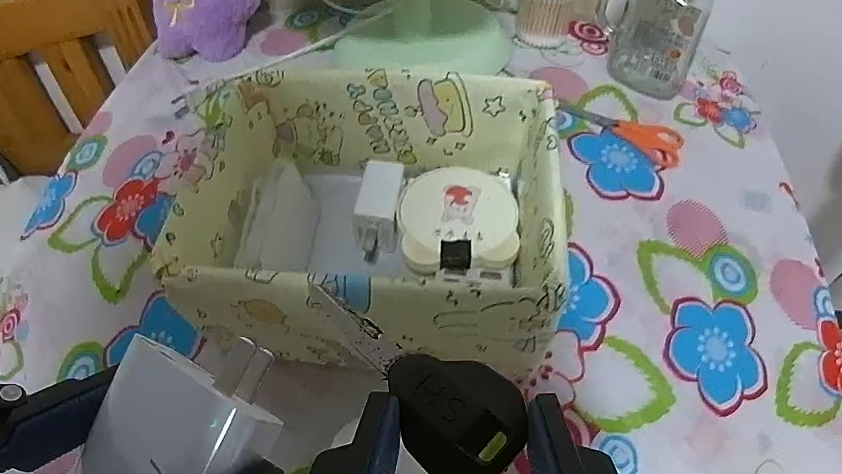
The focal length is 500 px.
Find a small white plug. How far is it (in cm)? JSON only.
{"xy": [377, 205], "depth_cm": 29.8}
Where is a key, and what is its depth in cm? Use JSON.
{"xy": [455, 414], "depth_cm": 12.1}
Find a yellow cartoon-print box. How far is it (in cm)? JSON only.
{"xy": [369, 312], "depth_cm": 21.6}
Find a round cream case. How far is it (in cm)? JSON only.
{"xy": [460, 214], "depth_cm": 30.0}
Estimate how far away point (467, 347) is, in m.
0.245
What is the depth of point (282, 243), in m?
0.285
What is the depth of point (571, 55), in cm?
46.8
